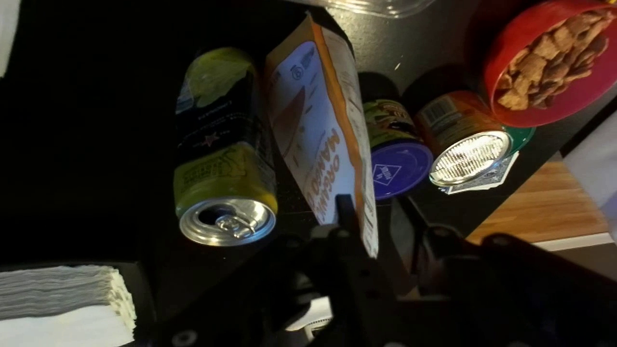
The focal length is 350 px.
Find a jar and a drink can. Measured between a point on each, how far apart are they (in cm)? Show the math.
Jar: pixel (395, 137), depth ~ 30.8 cm
Drink can: pixel (224, 154), depth ~ 20.2 cm
Offset across the image ~ 12.5 cm
Depth offset = 30.8 - 20.2 = 10.6 cm
Total distance = sqrt(offset across the image**2 + depth offset**2) = sqrt(12.5**2 + 10.6**2) = 16.4 cm
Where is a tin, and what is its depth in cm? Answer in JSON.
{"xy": [453, 130], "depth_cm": 33.3}
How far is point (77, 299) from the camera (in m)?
0.399
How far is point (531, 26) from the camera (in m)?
0.286
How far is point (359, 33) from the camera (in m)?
0.277
